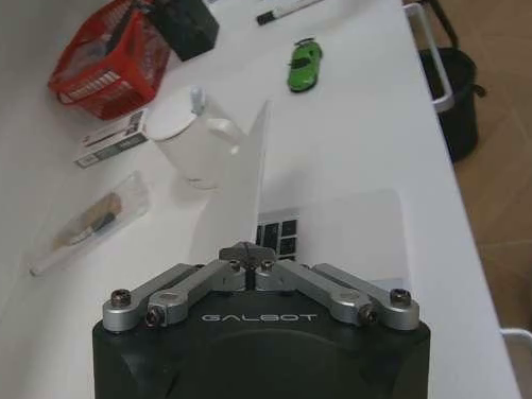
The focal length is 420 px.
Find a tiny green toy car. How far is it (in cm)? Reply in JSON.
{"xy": [304, 68], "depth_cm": 52.6}
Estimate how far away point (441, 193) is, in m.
0.35
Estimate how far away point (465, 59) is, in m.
1.06
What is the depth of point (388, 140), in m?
0.41
